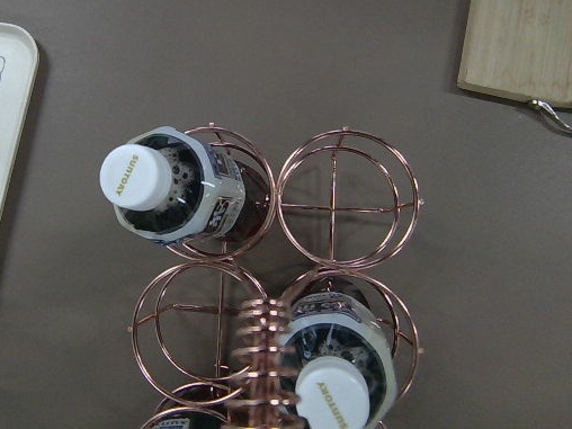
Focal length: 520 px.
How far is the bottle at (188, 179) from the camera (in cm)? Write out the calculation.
Real size: about 6.5 cm
Edges: (159, 243), (205, 144)
Size in pixels = sqrt((205 - 159)^2 + (243 - 144)^2) = 109 px
Depth = focal length * real size / size in pixels = 520 * 6.5 / 109 = 31.0 cm
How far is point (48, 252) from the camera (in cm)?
45.9
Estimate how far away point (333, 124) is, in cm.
46.4
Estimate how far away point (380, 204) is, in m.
0.449
